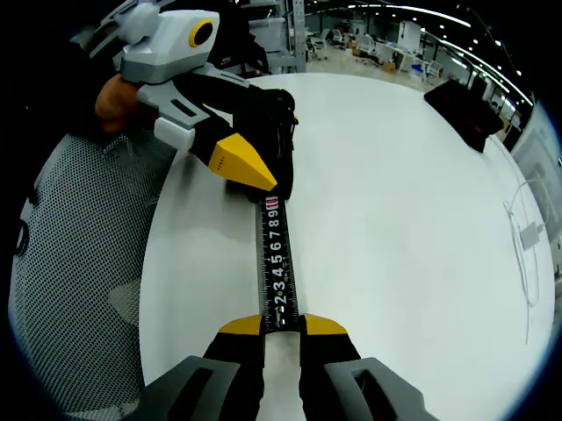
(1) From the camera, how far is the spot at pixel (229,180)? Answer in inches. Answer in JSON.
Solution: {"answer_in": 7.6}
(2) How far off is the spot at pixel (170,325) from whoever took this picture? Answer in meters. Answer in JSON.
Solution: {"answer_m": 0.124}
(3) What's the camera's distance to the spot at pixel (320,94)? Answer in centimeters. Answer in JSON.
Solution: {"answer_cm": 28.6}
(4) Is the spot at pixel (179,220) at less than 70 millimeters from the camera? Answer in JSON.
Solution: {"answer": false}
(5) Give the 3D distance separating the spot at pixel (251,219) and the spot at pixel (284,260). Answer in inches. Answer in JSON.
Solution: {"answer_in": 2.4}
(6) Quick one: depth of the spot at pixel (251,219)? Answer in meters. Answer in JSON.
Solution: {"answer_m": 0.168}
